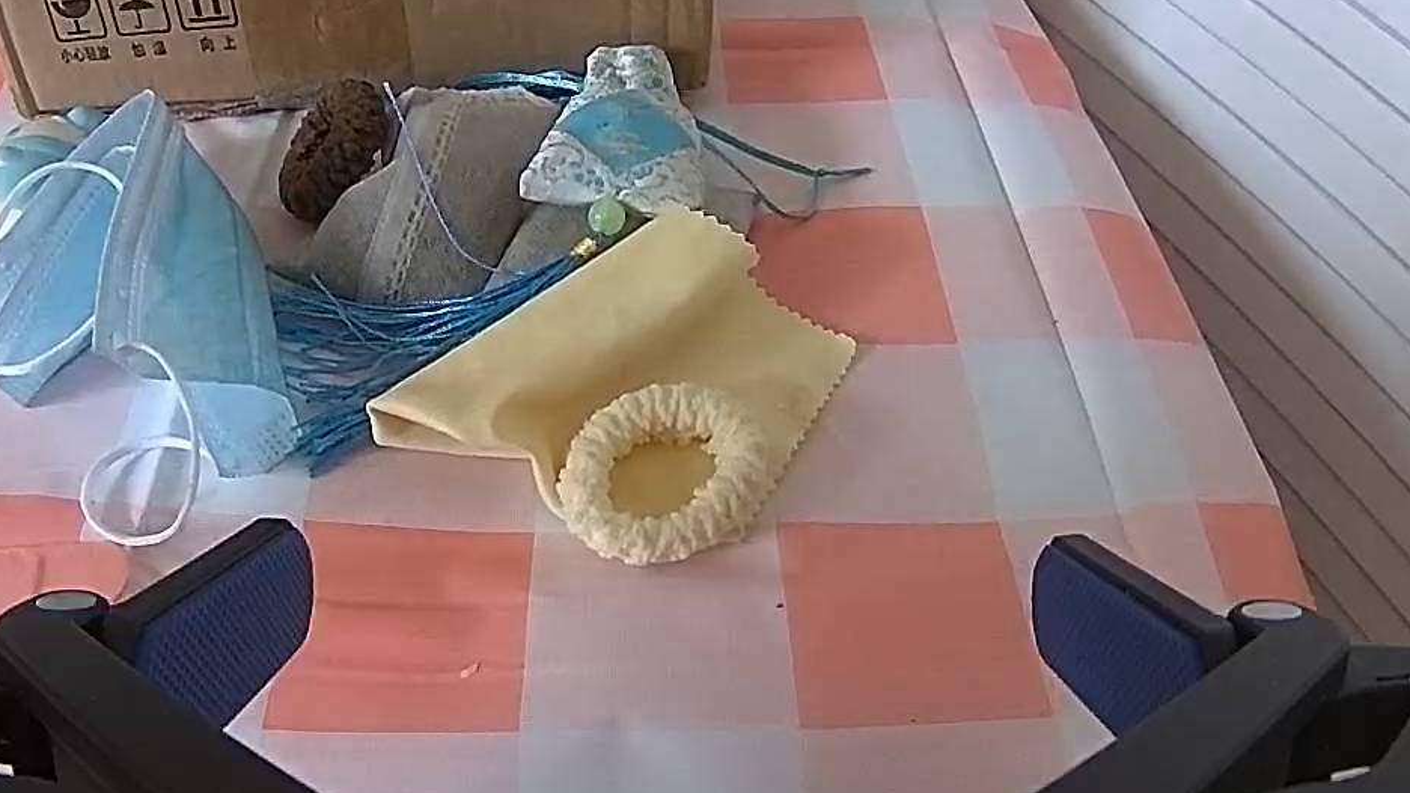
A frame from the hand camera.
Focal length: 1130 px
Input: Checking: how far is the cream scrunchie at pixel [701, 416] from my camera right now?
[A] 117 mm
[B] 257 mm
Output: B
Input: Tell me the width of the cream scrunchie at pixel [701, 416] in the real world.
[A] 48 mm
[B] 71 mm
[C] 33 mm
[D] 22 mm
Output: A
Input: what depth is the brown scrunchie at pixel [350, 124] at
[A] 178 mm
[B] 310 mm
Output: B
